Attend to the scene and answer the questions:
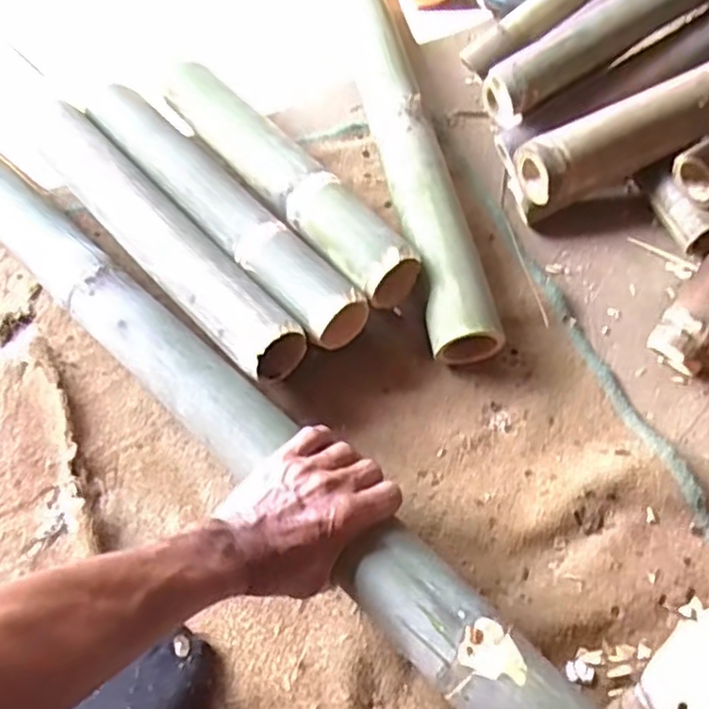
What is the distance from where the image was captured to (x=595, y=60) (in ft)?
2.398

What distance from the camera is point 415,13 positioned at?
939 millimetres

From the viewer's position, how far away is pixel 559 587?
1.869 ft

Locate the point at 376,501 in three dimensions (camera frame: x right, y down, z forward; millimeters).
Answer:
(16, 109, 517)

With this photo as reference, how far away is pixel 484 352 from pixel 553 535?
178mm

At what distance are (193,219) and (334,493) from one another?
334mm

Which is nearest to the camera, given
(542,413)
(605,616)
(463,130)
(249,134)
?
(605,616)

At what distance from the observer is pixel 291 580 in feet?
1.626

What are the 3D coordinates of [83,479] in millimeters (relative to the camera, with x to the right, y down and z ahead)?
(-245, 113, 628)

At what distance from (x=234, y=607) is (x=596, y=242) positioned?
0.523 meters

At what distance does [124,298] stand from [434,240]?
0.297 m

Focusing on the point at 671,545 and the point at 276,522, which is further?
the point at 671,545

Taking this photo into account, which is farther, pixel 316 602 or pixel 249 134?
pixel 249 134

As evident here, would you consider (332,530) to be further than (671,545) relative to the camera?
No

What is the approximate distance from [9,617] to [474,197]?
62.9 centimetres

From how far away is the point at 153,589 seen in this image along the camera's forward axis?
0.400 metres

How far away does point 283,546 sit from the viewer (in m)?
0.483

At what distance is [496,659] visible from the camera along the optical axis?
1.520 feet

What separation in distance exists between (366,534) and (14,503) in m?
0.334

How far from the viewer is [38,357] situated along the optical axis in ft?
2.256

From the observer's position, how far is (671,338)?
2.120ft

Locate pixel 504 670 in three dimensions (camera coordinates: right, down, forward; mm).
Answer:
(99, 209, 459)

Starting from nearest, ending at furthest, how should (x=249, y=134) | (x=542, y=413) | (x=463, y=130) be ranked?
1. (x=542, y=413)
2. (x=249, y=134)
3. (x=463, y=130)
